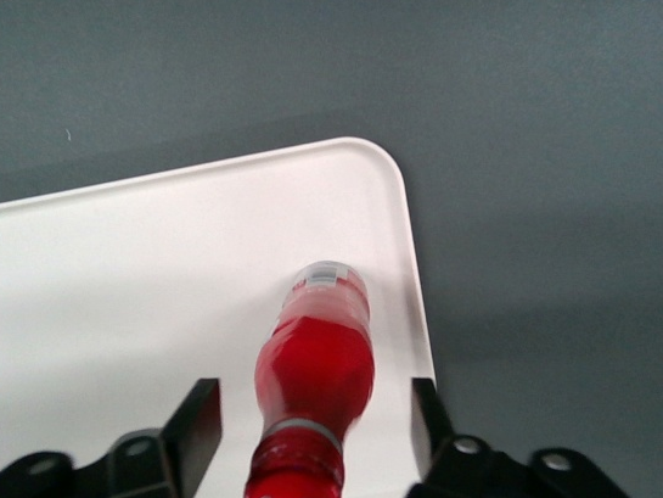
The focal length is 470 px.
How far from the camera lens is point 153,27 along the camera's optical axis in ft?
0.912

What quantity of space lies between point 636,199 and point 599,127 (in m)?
0.053

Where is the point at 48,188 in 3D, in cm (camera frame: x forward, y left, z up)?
(29.7, 18.0, 3.9)

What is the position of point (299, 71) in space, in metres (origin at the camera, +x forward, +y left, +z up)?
(0.281, 0.019, 0.108)

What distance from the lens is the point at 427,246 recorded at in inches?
11.81

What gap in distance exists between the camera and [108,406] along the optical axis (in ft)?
1.057

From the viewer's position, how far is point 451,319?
1.014 feet

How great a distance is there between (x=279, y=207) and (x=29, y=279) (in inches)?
6.71

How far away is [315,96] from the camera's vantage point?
0.931ft

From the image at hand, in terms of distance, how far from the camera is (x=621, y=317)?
0.306 m

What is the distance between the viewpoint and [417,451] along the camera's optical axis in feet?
0.419

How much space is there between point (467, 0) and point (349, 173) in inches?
4.88

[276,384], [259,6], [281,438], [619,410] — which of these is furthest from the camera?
[619,410]

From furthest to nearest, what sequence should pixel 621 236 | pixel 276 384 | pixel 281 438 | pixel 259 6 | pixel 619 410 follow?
pixel 619 410 > pixel 621 236 > pixel 259 6 > pixel 276 384 > pixel 281 438

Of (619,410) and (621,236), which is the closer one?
(621,236)

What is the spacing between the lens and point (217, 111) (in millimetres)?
286

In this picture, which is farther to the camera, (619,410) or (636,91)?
(619,410)

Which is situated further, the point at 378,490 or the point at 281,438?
the point at 378,490

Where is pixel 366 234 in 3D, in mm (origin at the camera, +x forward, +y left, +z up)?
(297, -22, 9)

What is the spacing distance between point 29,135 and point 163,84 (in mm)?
91

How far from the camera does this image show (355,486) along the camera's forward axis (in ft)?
1.084

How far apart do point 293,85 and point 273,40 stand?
1.14 inches

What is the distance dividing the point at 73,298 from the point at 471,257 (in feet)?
0.854
